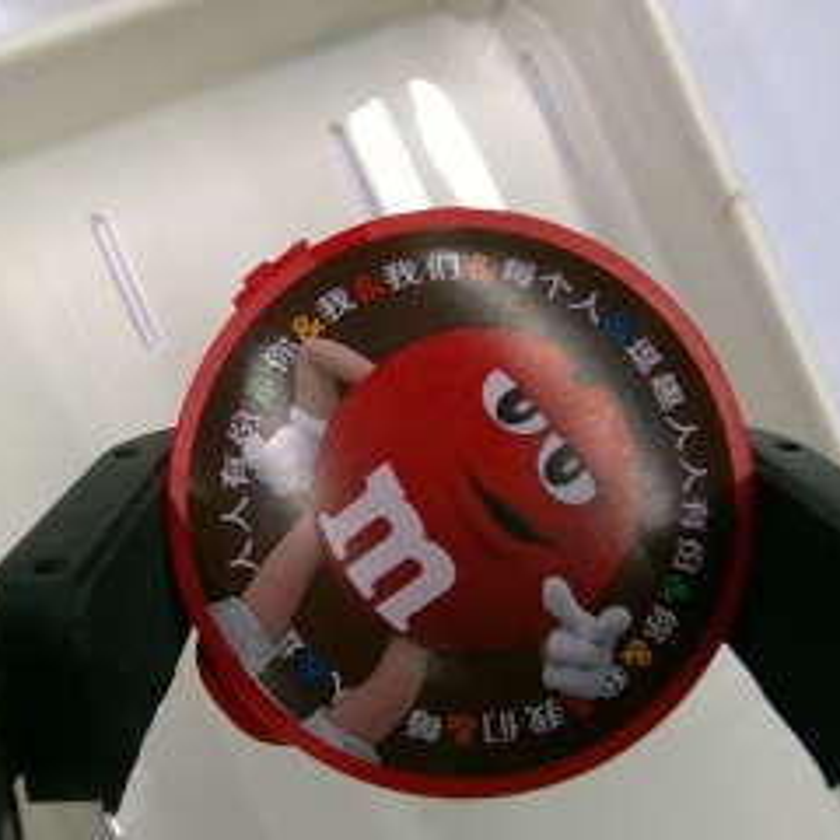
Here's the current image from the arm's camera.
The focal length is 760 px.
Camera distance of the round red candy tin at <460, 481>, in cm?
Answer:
8.0
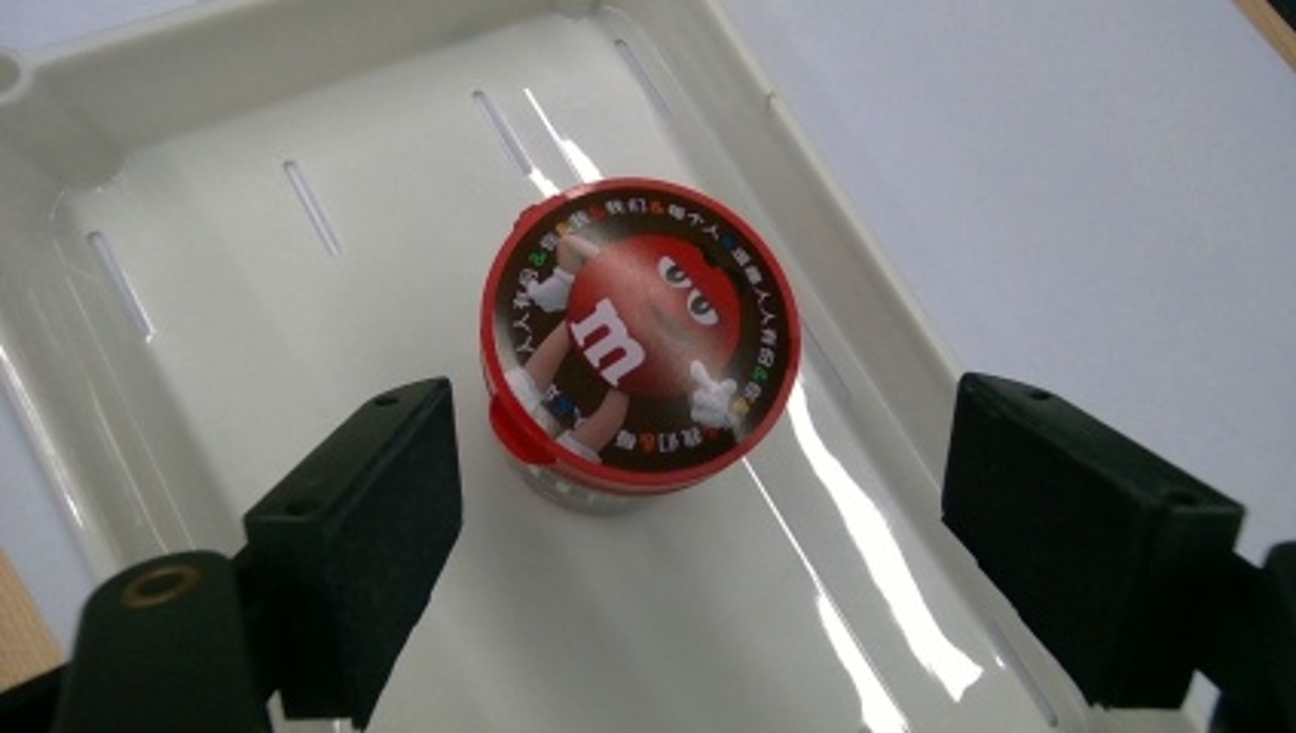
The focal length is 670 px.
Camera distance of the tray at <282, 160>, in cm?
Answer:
20.4
